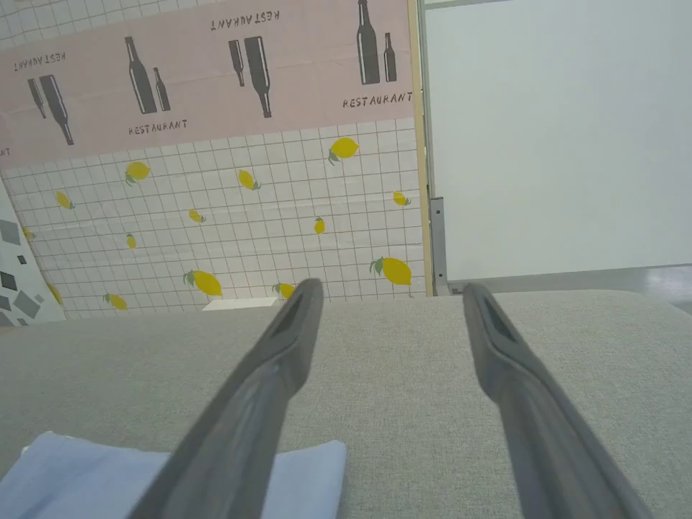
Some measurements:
**Along the viewing direction, how far away is the spot at (199, 78) (meters)? No need to be exact.**
0.94

**i need the depth for the spot at (563, 360)
(Unit: meters) No need to be exact.**
0.34

**How far does the camera sit from the spot at (360, 273) (meters)? No need to be exact.**
1.06

**Is the gap between the camera and the spot at (34, 191) smaller than 2 metres?**
Yes

**Say the depth of the spot at (365, 192). (Unit: meters) No need to be exact.**
0.97

